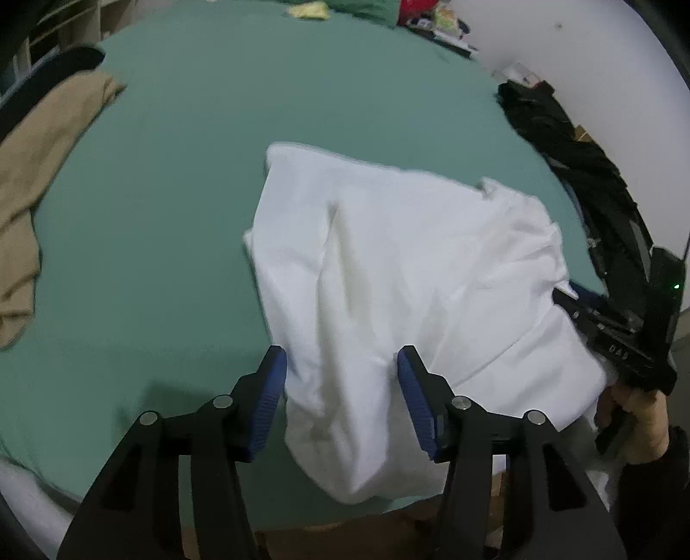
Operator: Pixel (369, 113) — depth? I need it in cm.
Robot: 24.3cm.
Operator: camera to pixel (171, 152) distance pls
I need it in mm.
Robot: 154mm.
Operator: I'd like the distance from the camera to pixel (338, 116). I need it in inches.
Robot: 8.8in.
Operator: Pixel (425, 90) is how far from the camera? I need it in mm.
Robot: 341mm.
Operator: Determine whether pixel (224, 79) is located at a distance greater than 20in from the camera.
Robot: Nope.
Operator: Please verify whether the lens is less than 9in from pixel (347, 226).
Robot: Yep.
